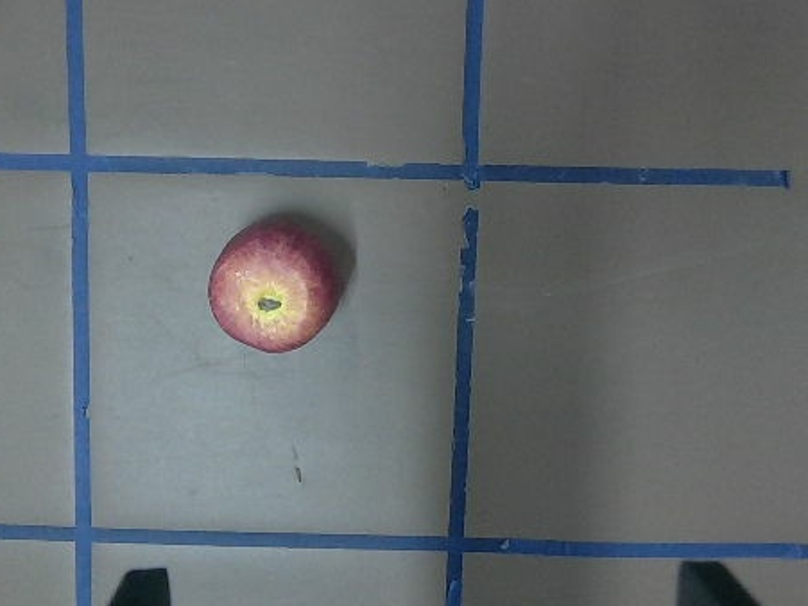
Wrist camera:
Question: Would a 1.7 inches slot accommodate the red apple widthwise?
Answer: nope

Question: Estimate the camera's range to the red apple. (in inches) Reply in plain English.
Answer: The depth of the red apple is 17.8 inches.

